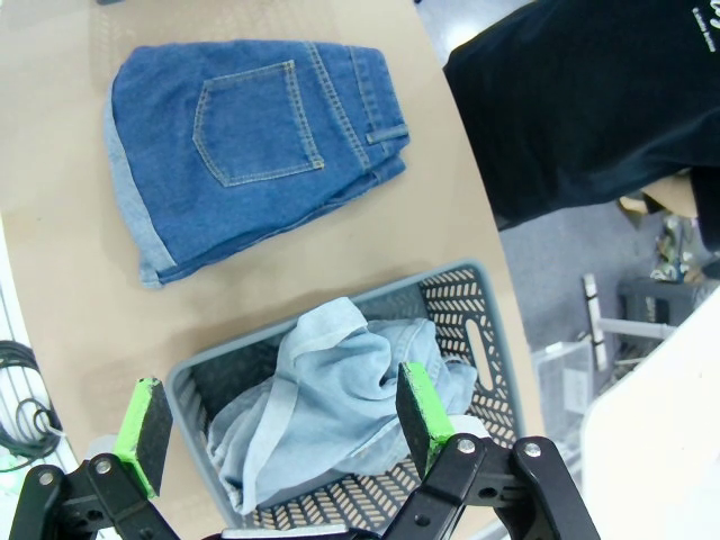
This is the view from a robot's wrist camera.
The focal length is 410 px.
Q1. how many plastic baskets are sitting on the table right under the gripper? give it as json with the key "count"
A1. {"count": 1}

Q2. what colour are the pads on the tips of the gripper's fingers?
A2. bright green and black

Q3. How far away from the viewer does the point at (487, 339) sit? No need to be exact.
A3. about 373 mm

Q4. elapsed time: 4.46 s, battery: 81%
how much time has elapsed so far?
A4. 4.46 s

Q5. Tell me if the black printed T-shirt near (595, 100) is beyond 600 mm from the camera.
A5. nope

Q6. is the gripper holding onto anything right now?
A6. no, its jaws are open and nothing is gripped between them.

